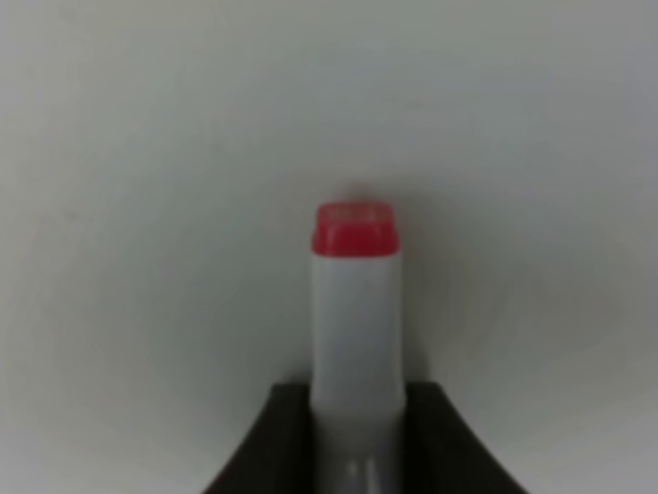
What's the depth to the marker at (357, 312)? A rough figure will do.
11 cm, roughly.

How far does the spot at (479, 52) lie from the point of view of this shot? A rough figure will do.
It's 12 cm away.

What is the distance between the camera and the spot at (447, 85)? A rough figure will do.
The camera is 12 cm from the spot at (447, 85).

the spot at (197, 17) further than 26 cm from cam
no

